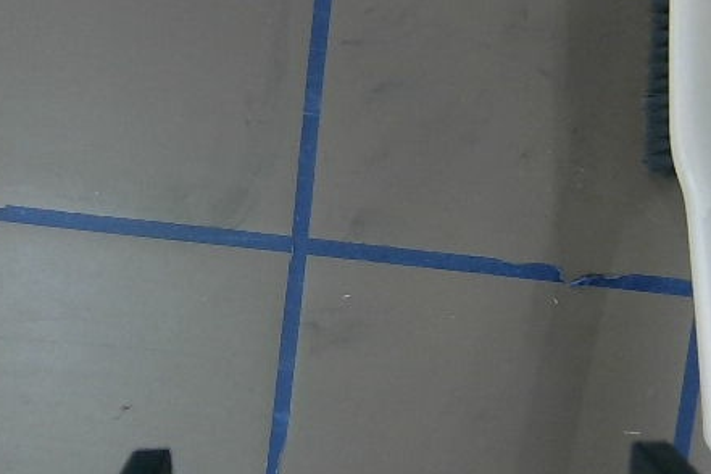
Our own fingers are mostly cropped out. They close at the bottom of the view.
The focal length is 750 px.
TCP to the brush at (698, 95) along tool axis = 8.7 inches
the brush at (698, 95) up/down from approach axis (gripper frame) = 3.4 inches up
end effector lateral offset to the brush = 6.6 inches to the right
